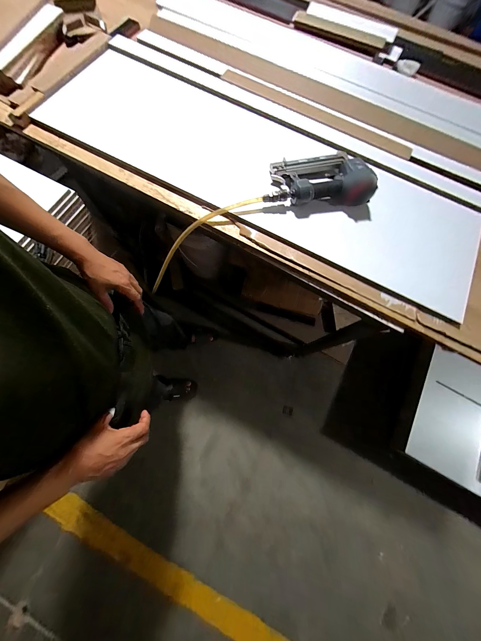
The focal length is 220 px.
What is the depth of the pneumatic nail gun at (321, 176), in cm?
55.5
